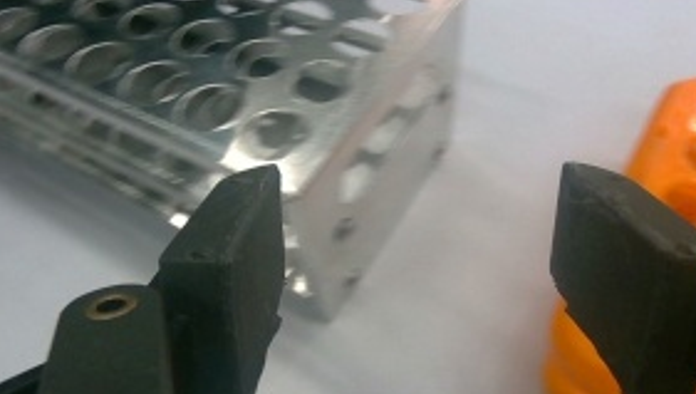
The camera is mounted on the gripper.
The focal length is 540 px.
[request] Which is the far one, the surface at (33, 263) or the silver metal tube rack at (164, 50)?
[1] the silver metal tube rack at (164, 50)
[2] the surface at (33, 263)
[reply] [2] the surface at (33, 263)
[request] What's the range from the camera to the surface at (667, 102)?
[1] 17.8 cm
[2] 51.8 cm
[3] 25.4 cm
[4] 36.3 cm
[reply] [1] 17.8 cm
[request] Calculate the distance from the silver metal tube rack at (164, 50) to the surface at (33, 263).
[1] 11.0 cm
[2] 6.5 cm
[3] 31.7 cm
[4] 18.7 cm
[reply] [1] 11.0 cm
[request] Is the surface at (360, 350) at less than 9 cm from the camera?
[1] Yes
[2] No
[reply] [2] No
